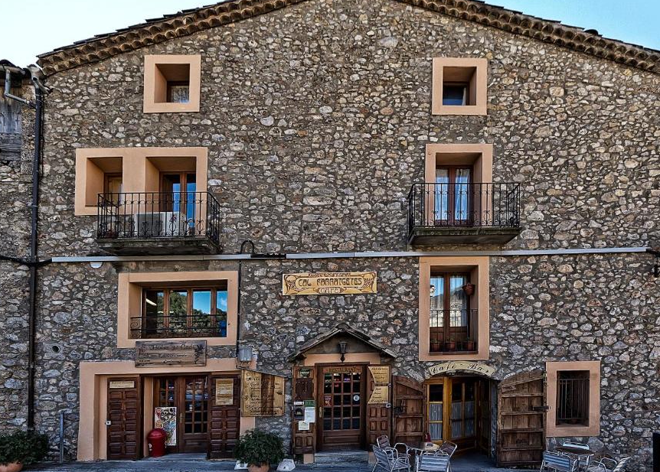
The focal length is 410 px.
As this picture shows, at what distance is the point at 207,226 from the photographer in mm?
9085

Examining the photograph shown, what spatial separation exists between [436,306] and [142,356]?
6754 mm

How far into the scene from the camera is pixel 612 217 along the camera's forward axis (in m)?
9.22

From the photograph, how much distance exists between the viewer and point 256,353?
357 inches

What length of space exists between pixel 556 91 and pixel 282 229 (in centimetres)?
713

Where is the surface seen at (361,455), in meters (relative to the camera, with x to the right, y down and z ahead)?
(0.69, 4.74, 8.82)

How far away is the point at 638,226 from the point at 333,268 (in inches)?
275

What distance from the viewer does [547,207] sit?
9273 millimetres

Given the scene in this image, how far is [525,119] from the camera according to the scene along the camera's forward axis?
370 inches

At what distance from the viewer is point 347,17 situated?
957cm

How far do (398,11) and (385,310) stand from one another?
7.02m

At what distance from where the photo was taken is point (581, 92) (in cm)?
945

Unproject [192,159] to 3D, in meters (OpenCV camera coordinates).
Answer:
(-3.22, -1.79, 9.56)

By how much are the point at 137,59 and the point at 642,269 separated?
12527mm

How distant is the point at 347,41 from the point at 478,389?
883cm

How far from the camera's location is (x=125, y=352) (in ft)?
29.8

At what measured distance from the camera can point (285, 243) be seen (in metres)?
9.24

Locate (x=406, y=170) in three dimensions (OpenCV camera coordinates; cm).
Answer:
(177, -150, 936)
